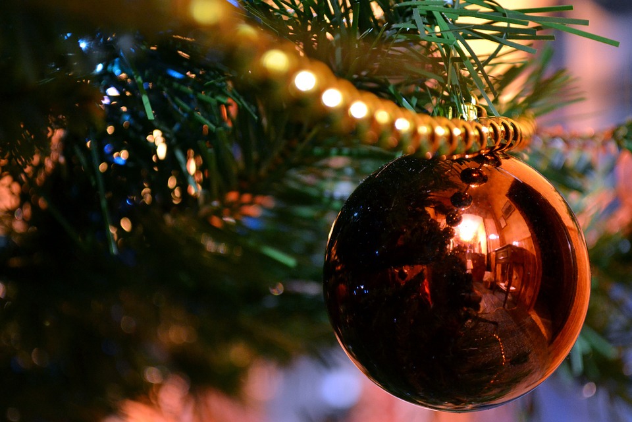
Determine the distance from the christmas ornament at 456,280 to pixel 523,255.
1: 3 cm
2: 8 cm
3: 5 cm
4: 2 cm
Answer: 4
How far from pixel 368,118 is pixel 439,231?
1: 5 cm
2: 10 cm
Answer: 1
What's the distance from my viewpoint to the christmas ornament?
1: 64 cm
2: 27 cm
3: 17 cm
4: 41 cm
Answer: 3
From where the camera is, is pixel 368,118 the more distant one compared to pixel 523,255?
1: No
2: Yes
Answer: 1
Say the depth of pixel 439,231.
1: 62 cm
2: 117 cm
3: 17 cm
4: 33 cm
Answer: 3
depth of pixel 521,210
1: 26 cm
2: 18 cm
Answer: 2
